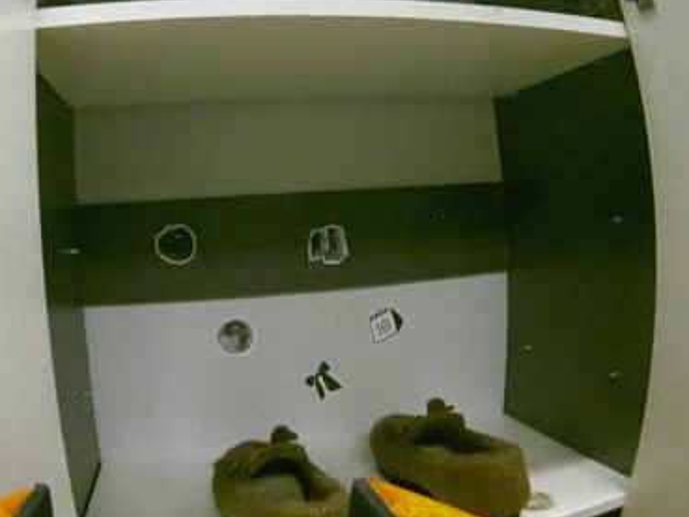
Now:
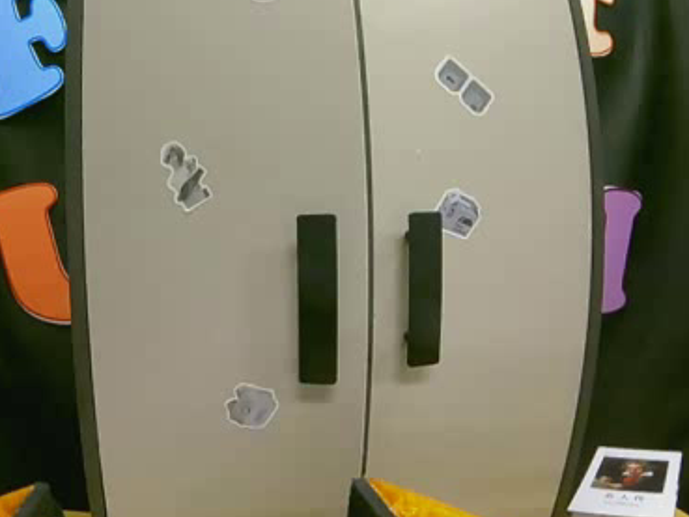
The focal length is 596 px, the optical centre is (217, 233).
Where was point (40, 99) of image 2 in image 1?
out of view
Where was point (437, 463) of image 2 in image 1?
out of view
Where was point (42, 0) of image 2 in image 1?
out of view
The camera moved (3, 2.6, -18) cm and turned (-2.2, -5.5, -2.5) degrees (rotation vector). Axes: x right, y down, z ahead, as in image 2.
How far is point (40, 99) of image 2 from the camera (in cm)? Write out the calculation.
Match in image 1: out of view, so can't triangulate
Estimated depth ~ 105.3 cm
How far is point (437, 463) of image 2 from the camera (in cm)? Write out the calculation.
Match in image 1: out of view, so can't triangulate
Estimated depth ~ 47.3 cm
